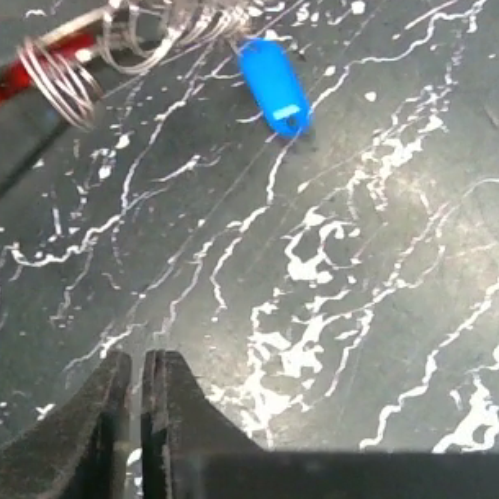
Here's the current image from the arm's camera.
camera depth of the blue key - 0.345 m.
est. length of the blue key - 0.057 m.
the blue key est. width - 0.024 m.
